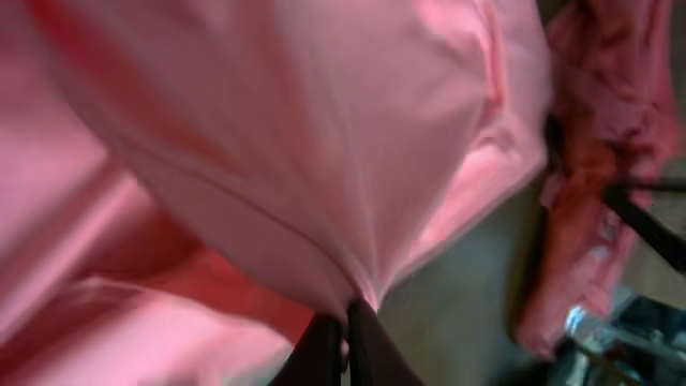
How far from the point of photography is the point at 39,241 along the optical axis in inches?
5.69

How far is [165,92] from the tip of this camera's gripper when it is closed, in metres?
0.124

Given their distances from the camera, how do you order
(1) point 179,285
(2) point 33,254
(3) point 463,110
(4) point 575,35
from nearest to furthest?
(2) point 33,254, (1) point 179,285, (3) point 463,110, (4) point 575,35

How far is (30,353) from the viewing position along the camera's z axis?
0.481 ft

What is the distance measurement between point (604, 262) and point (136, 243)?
621 millimetres

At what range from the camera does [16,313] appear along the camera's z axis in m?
0.143

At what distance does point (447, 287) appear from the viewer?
0.324 m

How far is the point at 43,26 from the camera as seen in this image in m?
0.132

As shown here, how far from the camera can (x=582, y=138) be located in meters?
0.377

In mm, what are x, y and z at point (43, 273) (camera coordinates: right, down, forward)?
(-128, 34, 146)

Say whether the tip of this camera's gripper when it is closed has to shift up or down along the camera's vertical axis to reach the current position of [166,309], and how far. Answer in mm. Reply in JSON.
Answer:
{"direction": "down", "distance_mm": 24}

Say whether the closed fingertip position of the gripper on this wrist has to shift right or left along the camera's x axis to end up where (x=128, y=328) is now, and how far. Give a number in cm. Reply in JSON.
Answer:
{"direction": "left", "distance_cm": 10.2}

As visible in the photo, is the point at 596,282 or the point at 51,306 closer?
the point at 51,306

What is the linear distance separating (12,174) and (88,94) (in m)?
0.042

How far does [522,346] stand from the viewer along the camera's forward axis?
446 mm

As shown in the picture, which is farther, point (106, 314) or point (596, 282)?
point (596, 282)

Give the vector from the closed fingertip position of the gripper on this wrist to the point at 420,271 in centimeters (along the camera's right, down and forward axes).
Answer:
(6.5, 3.3, 20.1)

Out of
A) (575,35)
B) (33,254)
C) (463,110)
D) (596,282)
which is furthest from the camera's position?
(596,282)

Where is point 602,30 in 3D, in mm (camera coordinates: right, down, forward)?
(273, -173, 366)

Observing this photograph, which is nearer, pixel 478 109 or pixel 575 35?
pixel 478 109

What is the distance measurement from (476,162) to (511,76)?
81 mm

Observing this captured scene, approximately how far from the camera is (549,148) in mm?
370

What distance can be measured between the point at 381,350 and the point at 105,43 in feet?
0.516

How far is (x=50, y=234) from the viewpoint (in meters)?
0.146

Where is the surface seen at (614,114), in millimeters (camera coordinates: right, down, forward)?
(302, -89, 387)

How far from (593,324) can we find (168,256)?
2.247ft

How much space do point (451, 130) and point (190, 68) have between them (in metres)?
0.186
